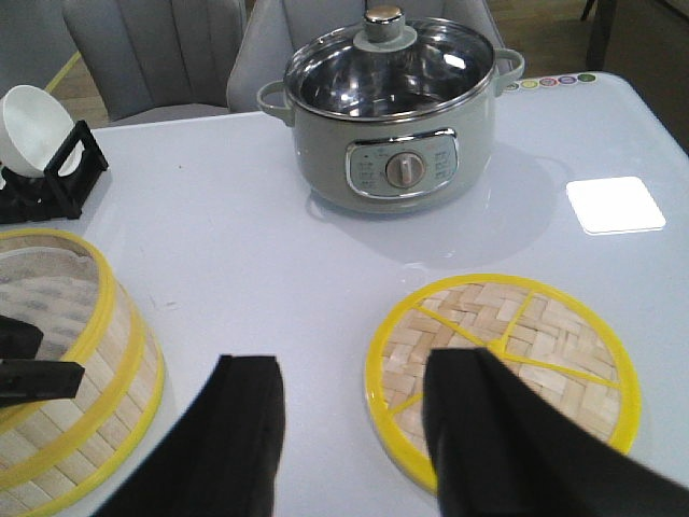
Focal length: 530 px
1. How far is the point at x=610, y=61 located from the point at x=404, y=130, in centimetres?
about 134.2 centimetres
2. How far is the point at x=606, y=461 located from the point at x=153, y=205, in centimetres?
about 70.4 centimetres
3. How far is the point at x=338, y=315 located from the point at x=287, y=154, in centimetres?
about 30.6 centimetres
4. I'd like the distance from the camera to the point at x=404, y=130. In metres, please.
about 0.532 metres
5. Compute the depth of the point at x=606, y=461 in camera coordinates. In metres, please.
about 0.069 metres
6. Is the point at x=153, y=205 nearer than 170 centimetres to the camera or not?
yes
